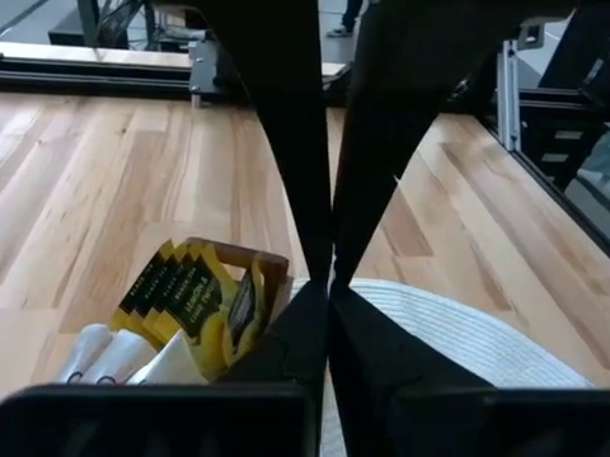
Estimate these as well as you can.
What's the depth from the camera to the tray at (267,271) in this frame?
25.4 centimeters

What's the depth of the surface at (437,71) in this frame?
7.9 centimeters

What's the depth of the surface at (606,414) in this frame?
3.6 centimeters

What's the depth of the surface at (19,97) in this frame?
52.9 centimeters

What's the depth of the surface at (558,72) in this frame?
224.1 centimeters

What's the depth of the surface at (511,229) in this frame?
43.1 centimeters

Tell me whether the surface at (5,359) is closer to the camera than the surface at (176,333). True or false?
false

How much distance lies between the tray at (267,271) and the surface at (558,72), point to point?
257.5 centimeters

